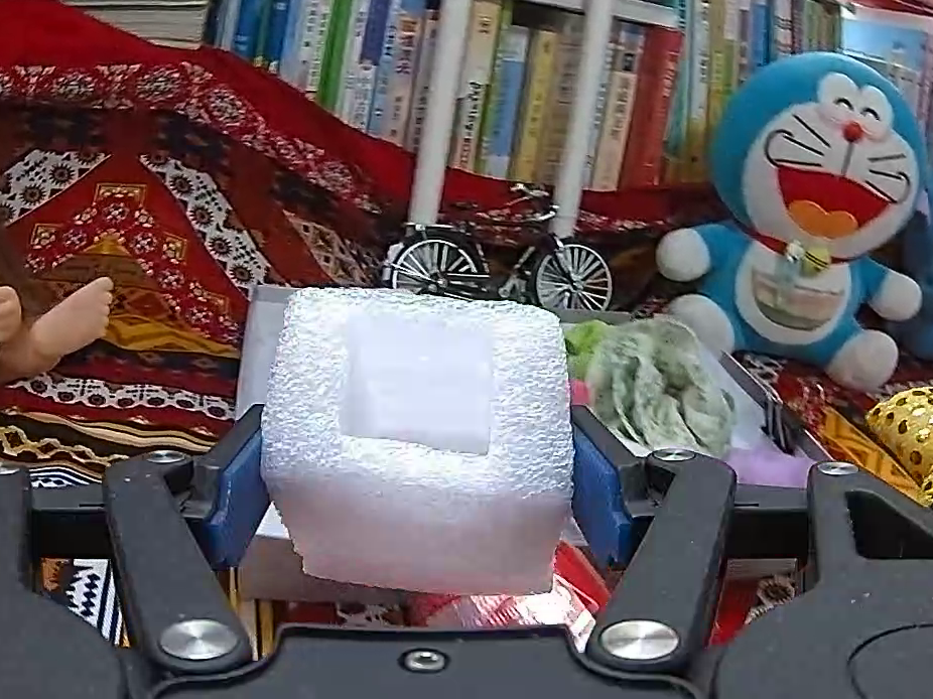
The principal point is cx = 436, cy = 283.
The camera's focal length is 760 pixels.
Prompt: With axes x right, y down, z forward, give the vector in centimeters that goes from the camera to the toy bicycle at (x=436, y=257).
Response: (1.0, 1.1, 52.6)

